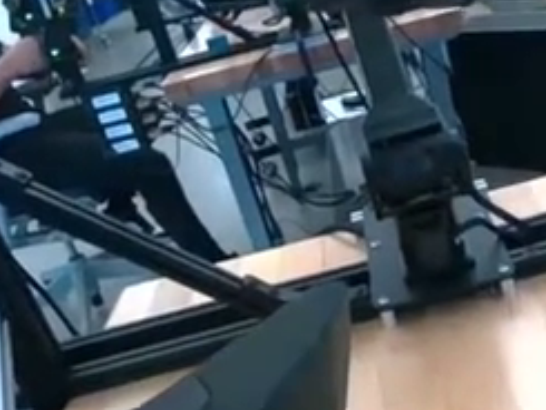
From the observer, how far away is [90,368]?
2.240 feet

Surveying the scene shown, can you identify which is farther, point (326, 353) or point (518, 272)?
point (518, 272)

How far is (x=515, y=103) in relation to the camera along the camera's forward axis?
2445mm

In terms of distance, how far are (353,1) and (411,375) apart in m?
0.302

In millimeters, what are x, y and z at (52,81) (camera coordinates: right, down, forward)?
(-549, -318, 1995)

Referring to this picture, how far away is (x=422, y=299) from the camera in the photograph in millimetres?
598

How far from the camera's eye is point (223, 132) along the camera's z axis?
6.297ft

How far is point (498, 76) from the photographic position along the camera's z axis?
244.3 cm

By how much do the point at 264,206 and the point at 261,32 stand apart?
1.526 ft

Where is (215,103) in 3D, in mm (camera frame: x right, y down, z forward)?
(-136, -256, 1886)

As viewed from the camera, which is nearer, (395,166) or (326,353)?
(326,353)

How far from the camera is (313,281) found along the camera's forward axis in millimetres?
687

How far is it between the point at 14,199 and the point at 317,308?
1.811 ft

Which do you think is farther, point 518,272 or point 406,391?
point 518,272

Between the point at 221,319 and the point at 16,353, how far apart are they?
0.552 ft

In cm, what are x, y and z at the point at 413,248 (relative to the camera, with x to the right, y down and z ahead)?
(12.3, 3.8, 62.1)

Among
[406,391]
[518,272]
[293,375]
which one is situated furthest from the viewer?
[518,272]

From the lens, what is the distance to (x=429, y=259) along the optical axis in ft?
2.016

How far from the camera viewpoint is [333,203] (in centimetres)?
249.9

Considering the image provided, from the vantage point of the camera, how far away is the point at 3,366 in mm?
633

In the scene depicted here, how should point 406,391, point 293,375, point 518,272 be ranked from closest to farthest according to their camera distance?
point 293,375
point 406,391
point 518,272

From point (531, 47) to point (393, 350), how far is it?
2022mm

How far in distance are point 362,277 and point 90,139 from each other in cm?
149.0
